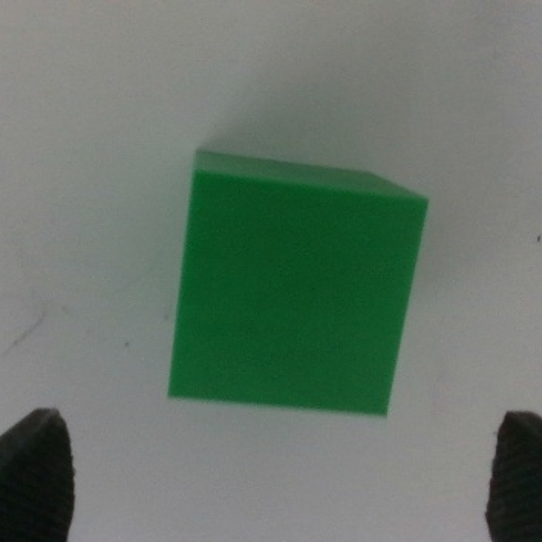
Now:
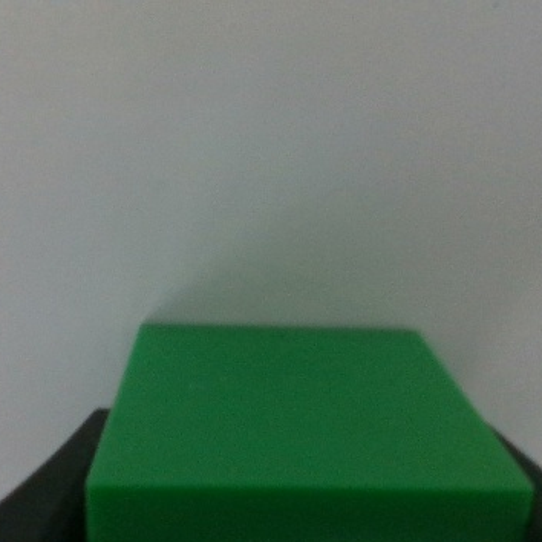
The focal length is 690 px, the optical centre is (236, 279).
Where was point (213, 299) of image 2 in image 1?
[265, 154]
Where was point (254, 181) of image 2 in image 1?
[296, 77]
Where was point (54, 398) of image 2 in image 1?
[157, 216]
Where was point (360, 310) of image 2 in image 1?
[358, 167]
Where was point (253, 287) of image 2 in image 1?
[290, 147]
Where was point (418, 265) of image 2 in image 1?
[396, 139]
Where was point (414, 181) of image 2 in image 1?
[395, 83]
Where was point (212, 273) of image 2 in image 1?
[265, 136]
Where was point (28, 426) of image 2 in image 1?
[139, 234]
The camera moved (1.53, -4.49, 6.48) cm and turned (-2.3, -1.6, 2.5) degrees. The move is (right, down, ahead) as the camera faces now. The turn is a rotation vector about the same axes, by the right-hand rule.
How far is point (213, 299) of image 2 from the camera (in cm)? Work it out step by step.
Same point in image 1: (265, 154)
Lens distortion: small
Without the rotation = (265, 154) rotated by (2.3, 1.6, -2.5) degrees = (278, 123)
Disparity in y = 123 - 299 = -176 px
Pixels from centre = 123 - 279 = -156 px
Depth = (focal length × move down - pixels from centre × move ahead) / disparity = (690 × (-4.49) - (-156) × 6.48) / (-176) = (-3098.1 - (-1010.88)) / (-176) = -2087.22 / (-176) = 11.9 cm
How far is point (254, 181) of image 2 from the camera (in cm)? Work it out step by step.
Same point in image 1: (296, 77)
Lens distortion: small
Without the rotation = (296, 77) rotated by (2.3, 1.6, -2.5) degrees = (307, 43)
Disparity in y = 43 - 181 = -138 px
Pixels from centre = 43 - 279 = -236 px
Depth = (focal length × move down - pixels from centre × move ahead) / disparity = (690 × (-4.49) - (-236) × 6.48) / (-138) = (-3098.1 - (-1529.28)) / (-138) = -1568.82 / (-138) = 11.4 cm
